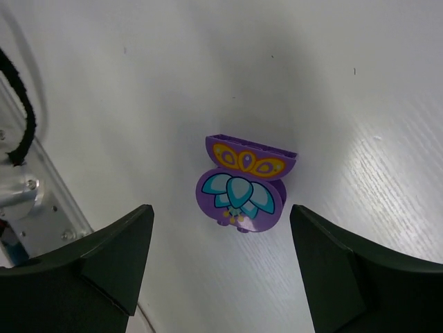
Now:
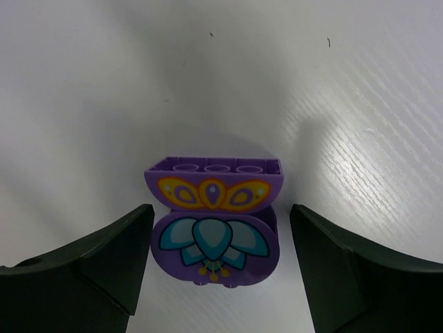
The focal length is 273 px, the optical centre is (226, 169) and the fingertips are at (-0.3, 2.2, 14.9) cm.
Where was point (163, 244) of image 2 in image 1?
[205, 189]
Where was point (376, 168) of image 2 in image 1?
[380, 167]
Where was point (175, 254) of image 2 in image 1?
[210, 198]
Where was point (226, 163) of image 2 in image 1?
[261, 146]
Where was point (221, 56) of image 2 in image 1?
[276, 72]
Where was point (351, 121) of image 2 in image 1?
[365, 129]
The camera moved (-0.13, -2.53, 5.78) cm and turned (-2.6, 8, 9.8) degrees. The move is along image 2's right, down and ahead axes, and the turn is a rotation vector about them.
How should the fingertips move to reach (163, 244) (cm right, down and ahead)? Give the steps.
Same point in image 1: (205, 189)
Lens distortion: small
Without the rotation = (205, 189) rotated by (2.6, -8, -9.8) degrees = (169, 184)
Disparity in y = 184 - 244 = -60 px
Pixels from centre = 184 - 169 = 15 px
Depth = (focal length * move down - pixels from centre * move ahead) / disparity = (273 * (-2.53) - 15 * 5.78) / (-60) = (-690.69 - 86.7) / (-60) = -777.39 / (-60) = 13.0 cm
Right of the camera = (x - centre x) * depth / focal length = (163 - 226) * 13.0 / 273 = -3.0 cm
Down from the camera = (y - centre y) * depth / focal length = (244 - 169) * 13.0 / 273 = 3.6 cm
Offset = (right, down, depth) - fingertips = (-3.0, 3.6, 13.0) - (-0.3, 2.2, 14.9) = (-2.7, 1.4, -1.9) cm
Between the fingers? maybe
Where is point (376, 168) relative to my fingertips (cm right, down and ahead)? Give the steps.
Same point in image 1: (380, 167)
Lens distortion: small
Without the rotation = (380, 167) rotated by (2.6, -8, -9.8) degrees = (330, 134)
Disparity in x = 330 - 376 = -46 px
Pixels from centre = 330 - 226 = 104 px
Depth = (focal length * move right - pixels from centre * move ahead) / disparity = (273 * (-0.13) - 104 * 5.78) / (-46) = (-35.49 - 601.12) / (-46) = -636.61 / (-46) = 13.8 cm
Right of the camera = (x - centre x) * depth / focal length = (376 - 226) * 13.8 / 273 = 7.6 cm
Down from the camera = (y - centre y) * depth / focal length = (168 - 169) * 13.8 / 273 = -0.1 cm
Offset = (right, down, depth) - fingertips = (7.6, -0.1, 13.8) - (-0.3, 2.2, 14.9) = (7.9, -2.3, -1.1) cm
Between the fingers? no
